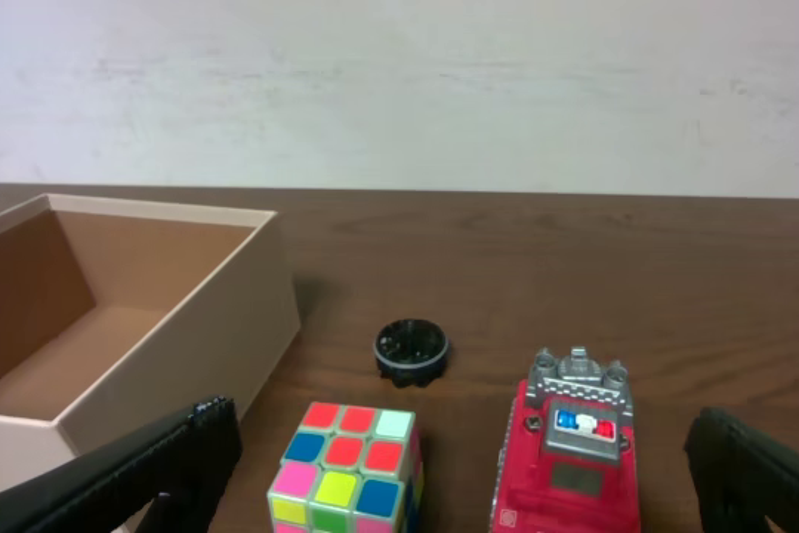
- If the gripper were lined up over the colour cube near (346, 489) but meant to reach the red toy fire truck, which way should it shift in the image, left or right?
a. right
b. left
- a
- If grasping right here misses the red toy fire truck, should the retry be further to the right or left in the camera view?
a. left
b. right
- b
